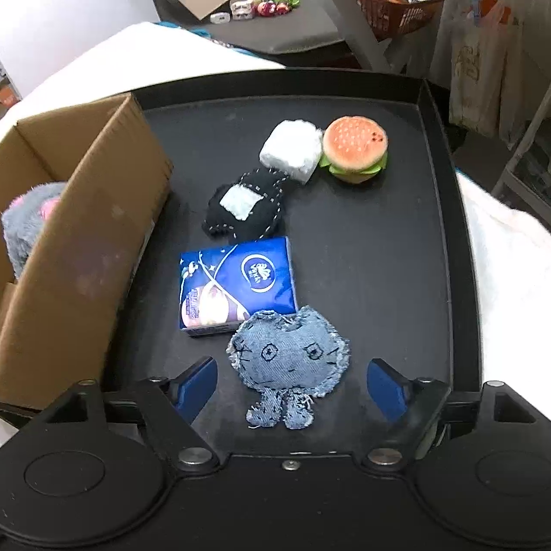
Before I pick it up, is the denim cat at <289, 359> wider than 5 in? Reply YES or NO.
NO
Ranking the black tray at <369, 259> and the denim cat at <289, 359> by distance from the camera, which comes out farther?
The black tray.
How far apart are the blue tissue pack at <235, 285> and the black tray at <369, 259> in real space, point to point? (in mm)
Estimated: 90 mm.
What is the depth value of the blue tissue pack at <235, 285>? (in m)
0.188 m or so.
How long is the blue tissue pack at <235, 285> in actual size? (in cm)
I'd guess 7.0 cm.
